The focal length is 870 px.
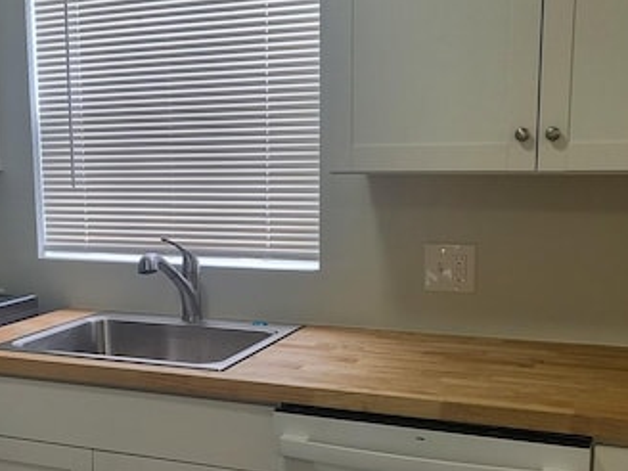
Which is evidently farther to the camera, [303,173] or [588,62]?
[303,173]

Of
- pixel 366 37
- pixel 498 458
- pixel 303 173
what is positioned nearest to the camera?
pixel 498 458

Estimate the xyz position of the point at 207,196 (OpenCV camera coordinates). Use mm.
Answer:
(-307, -113, 2506)

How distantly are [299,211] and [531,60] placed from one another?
31.0 inches

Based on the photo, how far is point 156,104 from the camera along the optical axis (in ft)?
8.29

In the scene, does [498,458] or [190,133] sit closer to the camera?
[498,458]

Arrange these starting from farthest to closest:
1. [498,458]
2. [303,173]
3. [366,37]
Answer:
[303,173], [366,37], [498,458]

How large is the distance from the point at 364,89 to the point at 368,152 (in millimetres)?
138

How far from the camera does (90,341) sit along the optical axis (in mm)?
2433

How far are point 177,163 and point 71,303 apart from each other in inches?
21.4

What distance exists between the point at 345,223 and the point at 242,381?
26.4 inches

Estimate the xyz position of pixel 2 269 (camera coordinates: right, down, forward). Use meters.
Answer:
(-0.99, 0.10, 2.68)

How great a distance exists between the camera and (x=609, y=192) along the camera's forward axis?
2.13 metres

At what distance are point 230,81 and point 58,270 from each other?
788 millimetres

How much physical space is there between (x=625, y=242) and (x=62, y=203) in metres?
1.59

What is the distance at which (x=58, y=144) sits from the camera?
2.63m

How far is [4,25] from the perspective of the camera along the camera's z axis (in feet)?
8.52

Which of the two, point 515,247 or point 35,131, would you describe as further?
point 35,131

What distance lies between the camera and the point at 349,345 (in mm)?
2138

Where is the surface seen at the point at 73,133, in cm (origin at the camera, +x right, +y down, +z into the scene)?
(-73, -31, 261)

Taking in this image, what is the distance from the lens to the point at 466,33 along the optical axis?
1.89 m

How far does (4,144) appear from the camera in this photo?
2.64m

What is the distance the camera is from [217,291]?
2.46 metres
